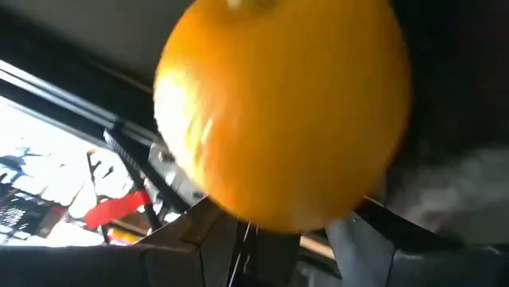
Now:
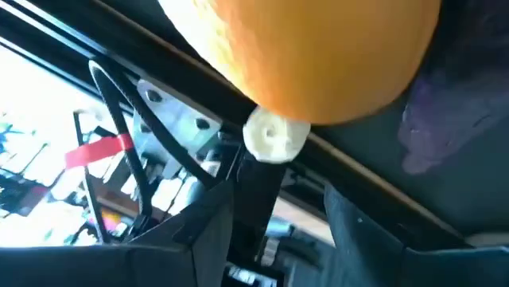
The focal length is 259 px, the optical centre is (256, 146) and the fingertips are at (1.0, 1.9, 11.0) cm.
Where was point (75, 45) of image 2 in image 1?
[93, 115]
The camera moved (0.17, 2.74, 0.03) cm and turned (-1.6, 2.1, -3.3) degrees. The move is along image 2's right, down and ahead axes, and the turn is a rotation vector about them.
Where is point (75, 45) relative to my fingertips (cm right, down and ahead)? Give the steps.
In image 1: (93, 115)
Lens distortion: small
With the camera's turn undone = (93, 115) rotated by (1.6, -2.1, 3.3) degrees = (81, 97)
Disparity in y = 97 - 45 = 52 px
Pixels from centre = 97 - 146 = -49 px
Depth = (focal length * move down - pixels from centre * move ahead) / disparity = (259 * 2.74 - (-49) * 0.03) / 52 = (709.66 - (-1.47)) / 52 = 711.13 / 52 = 13.7 cm
Right of the camera = (x - centre x) * depth / focal length = (75 - 256) * 13.7 / 259 = -9.6 cm
Down from the camera = (y - centre y) * depth / focal length = (45 - 146) * 13.7 / 259 = -5.3 cm
From the fingertips = (right, down, depth) - fingertips = (-9.6, -5.3, 13.7) - (1.0, 1.9, 11.0) = (-10.6, -7.2, 2.7) cm
Would closing now pinch that exact spot? no
